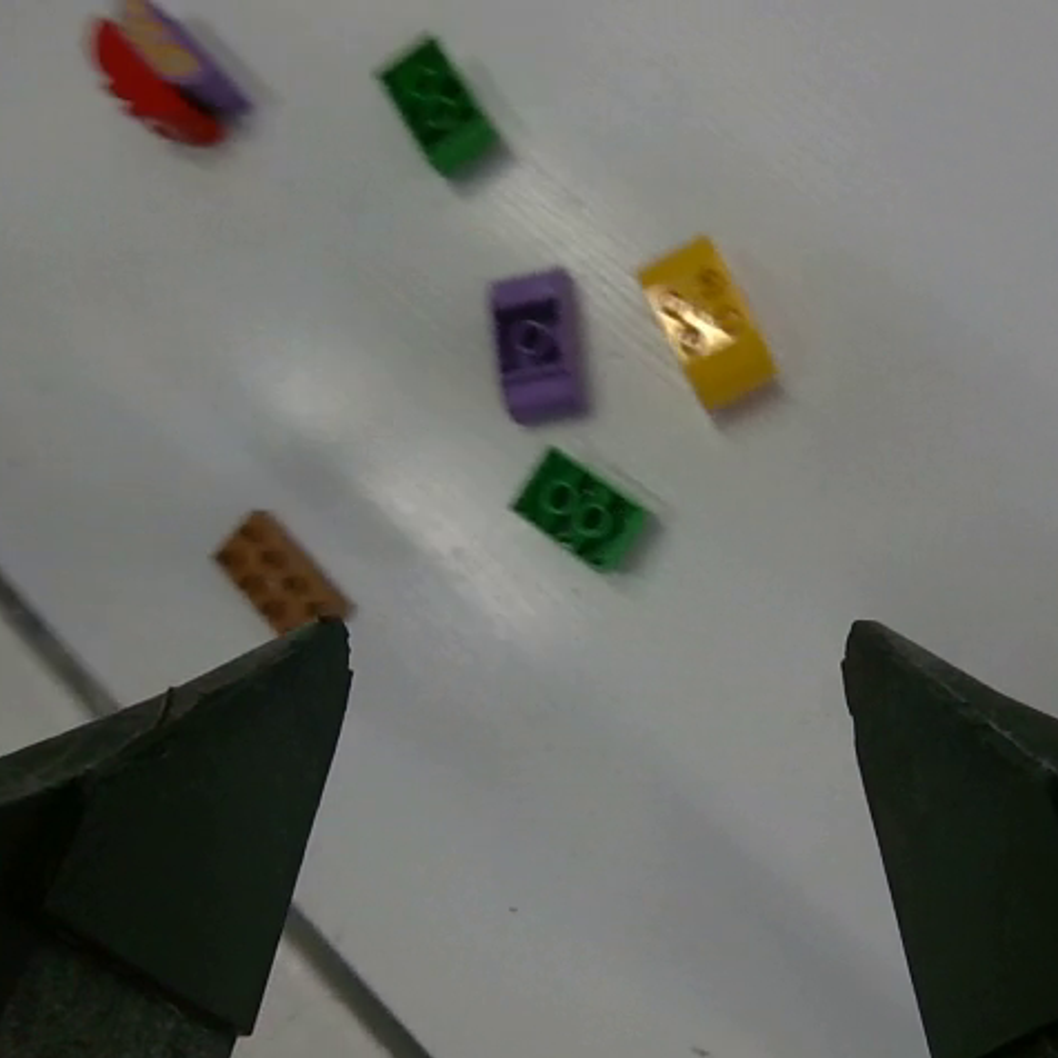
**need width of the yellow lego at x=703, y=312
Use a full sentence.**
Measured across, the yellow lego at x=703, y=312 comes to 30 mm.

**need width of the purple lego at x=534, y=305
Use a full sentence.**
Measured across, the purple lego at x=534, y=305 comes to 33 mm.

**Find the real distance, not the image one, between the purple lego at x=534, y=305 and the yellow lego at x=703, y=312. Use a full sentence.**
The distance from the purple lego at x=534, y=305 to the yellow lego at x=703, y=312 is 74 mm.

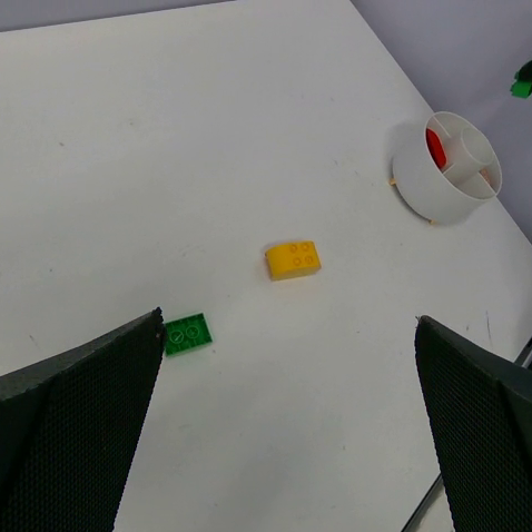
**need width of the yellow brick
Use a full sentence.**
Measured across, the yellow brick comes to 38 mm.

**Find the real distance, not the image one, between the yellow brick at x=289, y=260 and the white divided cup at x=445, y=197. Use a full sentence.**
The distance from the yellow brick at x=289, y=260 to the white divided cup at x=445, y=197 is 257 mm.

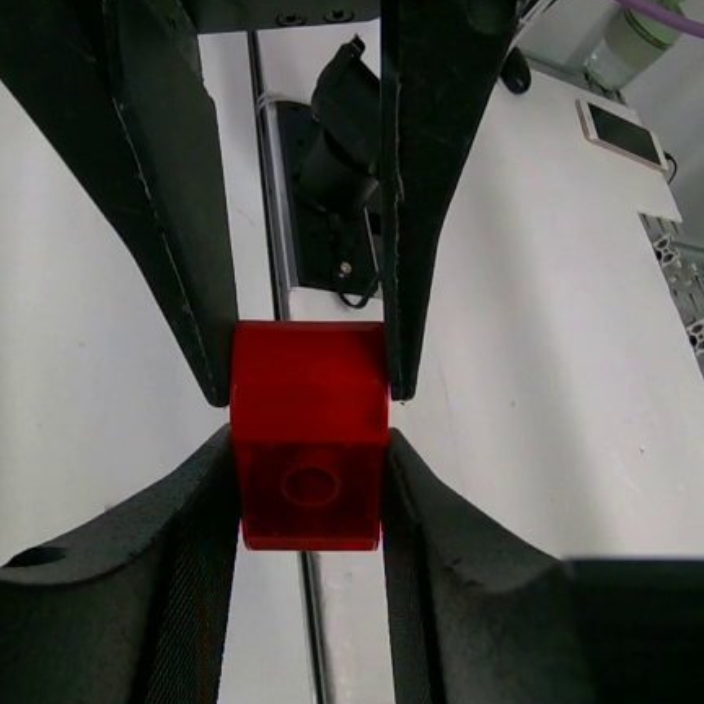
**need width of the small red studded plastic brick
Use a full sentence.**
Measured across, the small red studded plastic brick comes to 31 mm.

